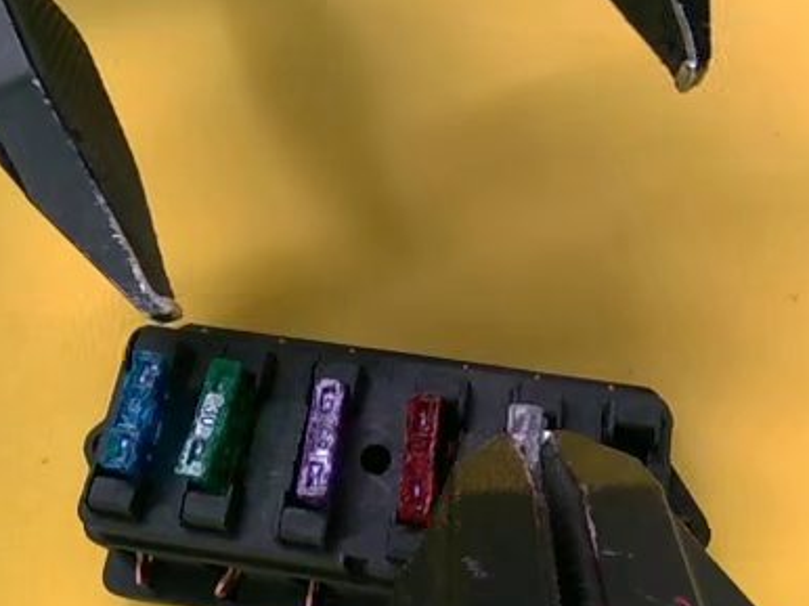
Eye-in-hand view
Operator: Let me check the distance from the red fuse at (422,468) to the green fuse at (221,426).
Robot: 1.3 inches.
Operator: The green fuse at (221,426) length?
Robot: 0.8 inches.
